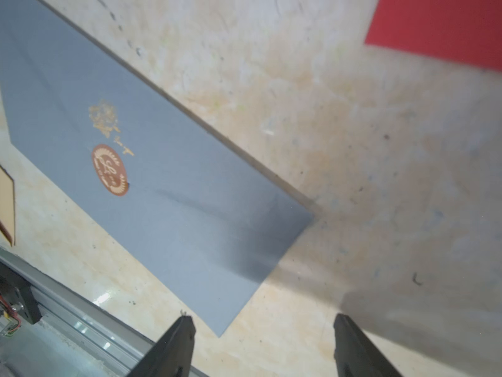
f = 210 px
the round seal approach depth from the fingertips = 6 cm
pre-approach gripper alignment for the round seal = left: 10 cm and up: 4 cm
